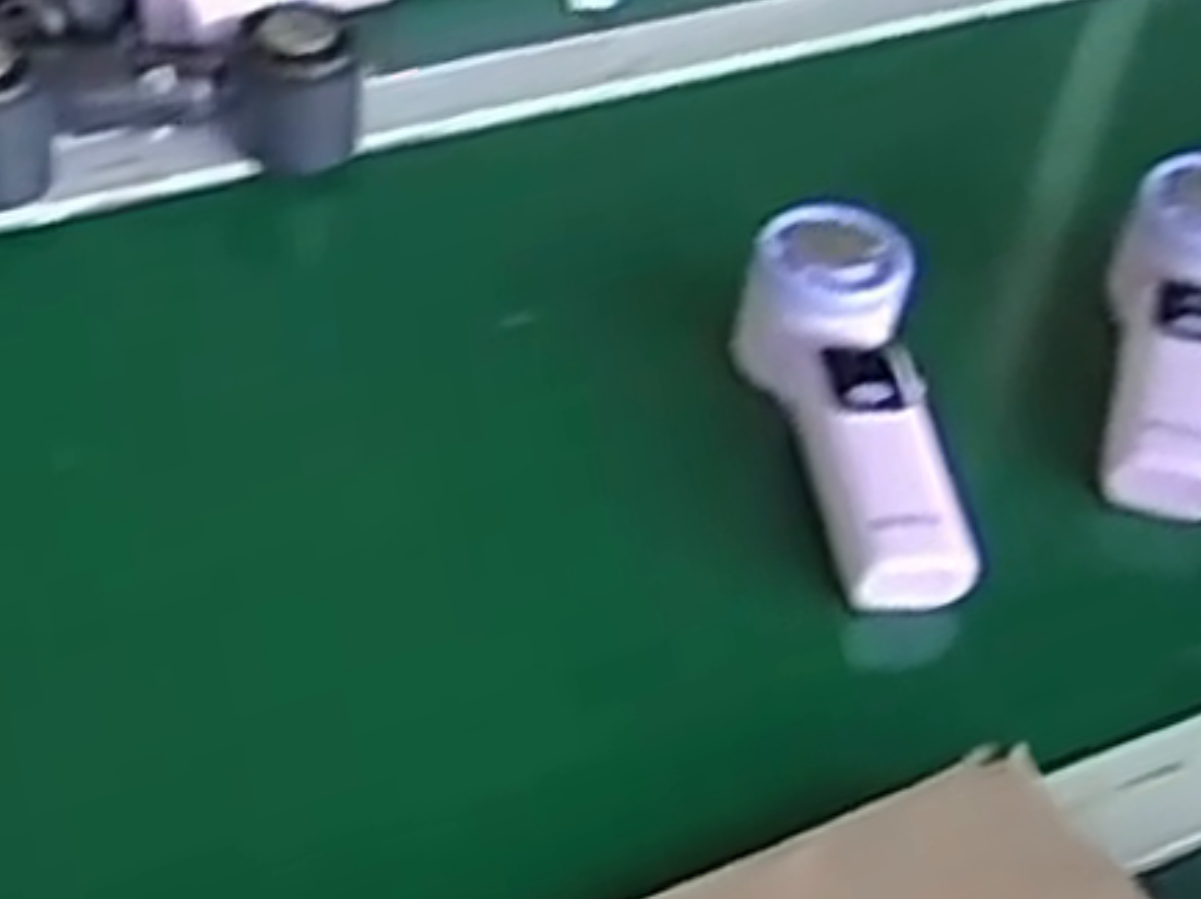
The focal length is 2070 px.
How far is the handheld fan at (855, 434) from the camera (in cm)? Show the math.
Edge pixels: (804, 202), (892, 614)
True size ≈ 15.6 cm
Apparent size = sqrt((892 - 804)^2 + (614 - 202)^2) = 421 px
Depth = focal length * true size / apparent size = 2070 * 15.6 / 421 = 76.7 cm
